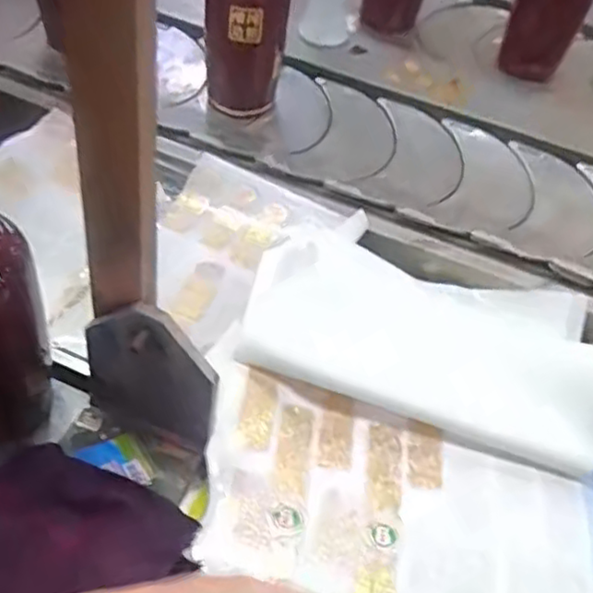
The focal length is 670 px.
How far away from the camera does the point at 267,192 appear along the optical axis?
66.5cm

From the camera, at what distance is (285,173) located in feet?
2.288

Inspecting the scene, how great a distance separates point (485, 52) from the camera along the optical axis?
3.052 feet

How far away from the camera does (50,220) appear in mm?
604

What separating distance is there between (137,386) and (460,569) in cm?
25.8

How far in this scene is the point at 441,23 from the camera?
0.952m

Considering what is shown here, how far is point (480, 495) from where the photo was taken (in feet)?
1.620

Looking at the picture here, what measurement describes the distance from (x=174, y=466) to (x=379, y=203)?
0.342 metres

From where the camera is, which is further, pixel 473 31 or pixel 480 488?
pixel 473 31

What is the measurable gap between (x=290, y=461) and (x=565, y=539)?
0.204m

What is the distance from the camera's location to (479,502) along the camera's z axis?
0.491 m

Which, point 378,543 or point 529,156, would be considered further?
point 529,156

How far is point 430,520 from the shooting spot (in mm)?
473

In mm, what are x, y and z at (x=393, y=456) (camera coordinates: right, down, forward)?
(74, 124, 513)

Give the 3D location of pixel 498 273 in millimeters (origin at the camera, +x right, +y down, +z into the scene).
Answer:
(188, -18, 655)

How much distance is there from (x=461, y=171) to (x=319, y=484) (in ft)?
1.316

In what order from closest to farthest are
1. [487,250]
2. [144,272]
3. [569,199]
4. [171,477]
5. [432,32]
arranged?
1. [144,272]
2. [171,477]
3. [487,250]
4. [569,199]
5. [432,32]

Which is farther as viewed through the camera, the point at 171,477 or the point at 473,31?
the point at 473,31

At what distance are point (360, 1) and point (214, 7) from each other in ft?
1.000

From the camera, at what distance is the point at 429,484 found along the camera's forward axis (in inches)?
19.53

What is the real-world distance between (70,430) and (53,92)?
433 millimetres

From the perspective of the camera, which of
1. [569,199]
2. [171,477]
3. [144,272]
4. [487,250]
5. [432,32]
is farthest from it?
[432,32]

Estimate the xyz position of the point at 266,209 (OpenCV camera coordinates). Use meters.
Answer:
(-0.030, -0.079, 0.653)
